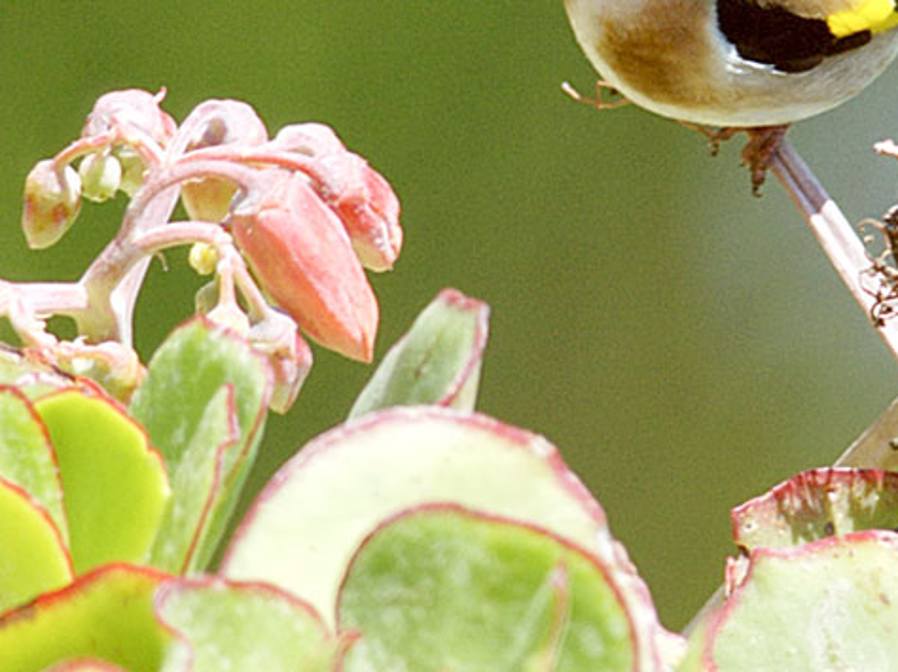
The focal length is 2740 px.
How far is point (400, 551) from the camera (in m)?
0.331
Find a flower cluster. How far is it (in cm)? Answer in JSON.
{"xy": [230, 233], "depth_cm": 38.9}
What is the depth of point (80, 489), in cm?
35.9
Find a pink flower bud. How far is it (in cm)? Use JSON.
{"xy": [307, 264], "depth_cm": 39.2}
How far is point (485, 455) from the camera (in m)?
0.341
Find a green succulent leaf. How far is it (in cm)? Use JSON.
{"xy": [419, 477], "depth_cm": 34.2}
